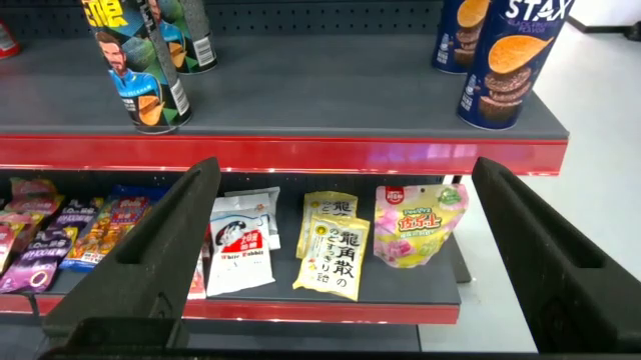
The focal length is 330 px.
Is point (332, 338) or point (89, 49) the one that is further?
point (332, 338)

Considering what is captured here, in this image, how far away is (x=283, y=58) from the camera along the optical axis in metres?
0.509

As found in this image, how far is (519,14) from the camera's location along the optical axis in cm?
28.4

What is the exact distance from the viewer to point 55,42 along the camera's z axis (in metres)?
0.599

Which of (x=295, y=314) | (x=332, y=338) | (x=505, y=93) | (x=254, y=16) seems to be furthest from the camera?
(x=332, y=338)

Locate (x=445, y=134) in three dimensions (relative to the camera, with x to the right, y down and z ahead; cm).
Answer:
(13.2, -5.1, 35.6)

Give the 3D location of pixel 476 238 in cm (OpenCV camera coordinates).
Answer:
(62.6, 23.2, 135.3)

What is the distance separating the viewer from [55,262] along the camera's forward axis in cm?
71.8

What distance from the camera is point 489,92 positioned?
33.6cm

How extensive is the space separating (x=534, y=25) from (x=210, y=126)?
1.081ft

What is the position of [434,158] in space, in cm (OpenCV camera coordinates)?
(12.2, -2.6, 36.3)

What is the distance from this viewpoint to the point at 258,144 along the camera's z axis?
0.362m

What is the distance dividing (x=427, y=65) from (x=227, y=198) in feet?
1.715

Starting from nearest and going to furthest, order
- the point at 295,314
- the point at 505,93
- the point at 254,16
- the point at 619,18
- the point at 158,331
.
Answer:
the point at 158,331 < the point at 505,93 < the point at 254,16 < the point at 295,314 < the point at 619,18

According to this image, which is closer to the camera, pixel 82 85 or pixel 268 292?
pixel 82 85

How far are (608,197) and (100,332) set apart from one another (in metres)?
2.035

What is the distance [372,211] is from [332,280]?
0.717ft

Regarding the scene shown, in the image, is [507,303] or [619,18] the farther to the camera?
[619,18]

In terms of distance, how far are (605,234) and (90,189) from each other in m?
1.928

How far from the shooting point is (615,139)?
1812mm

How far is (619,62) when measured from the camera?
229.0 centimetres

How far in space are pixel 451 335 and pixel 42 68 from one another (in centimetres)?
124.8

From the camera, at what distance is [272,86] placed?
1.453ft
